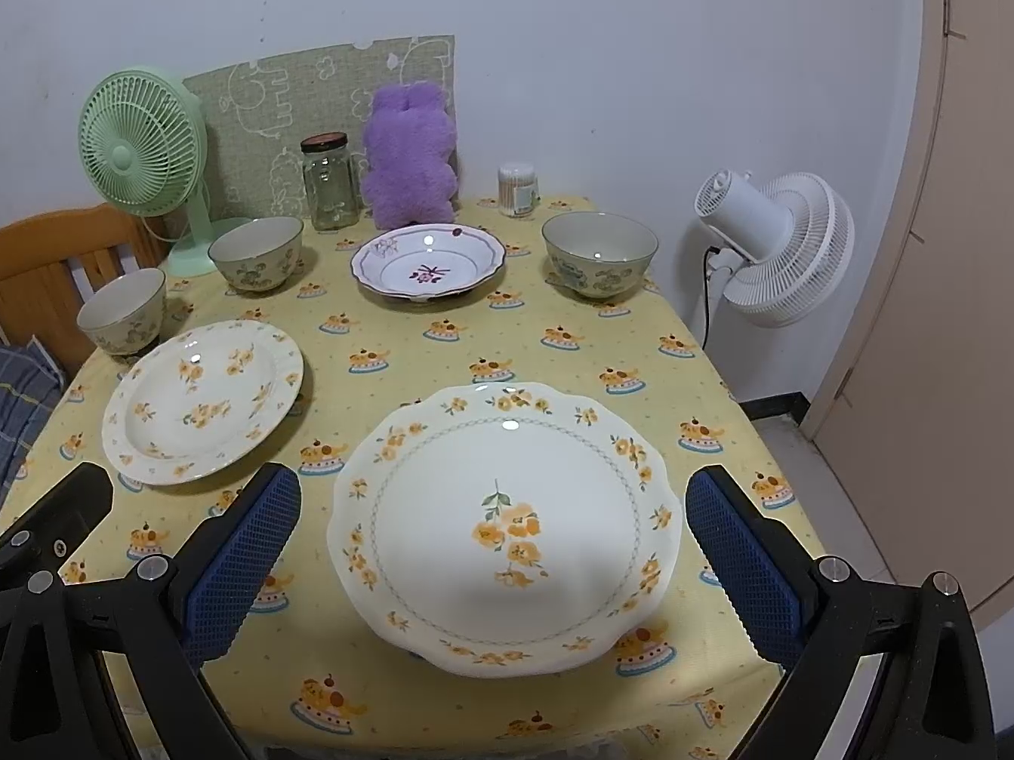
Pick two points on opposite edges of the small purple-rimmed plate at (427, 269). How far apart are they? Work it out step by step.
Physical span ≈ 17.7 cm
Edges: (354, 278), (503, 245)
Span in pixels = √((503 - 354)² + (278 - 245)²) = 153 px
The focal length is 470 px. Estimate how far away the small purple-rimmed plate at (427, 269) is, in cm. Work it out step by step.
Depth = focal length × physical span / span in pixels = 470 × 17.7 / 153 = 54.4 cm
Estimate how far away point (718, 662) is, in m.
0.197
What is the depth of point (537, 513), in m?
0.288
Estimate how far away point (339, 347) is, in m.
0.442
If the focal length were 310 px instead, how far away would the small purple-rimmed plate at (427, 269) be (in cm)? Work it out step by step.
Depth = focal length × physical span / span in pixels = 310 × 17.7 / 153 = 35.9 cm
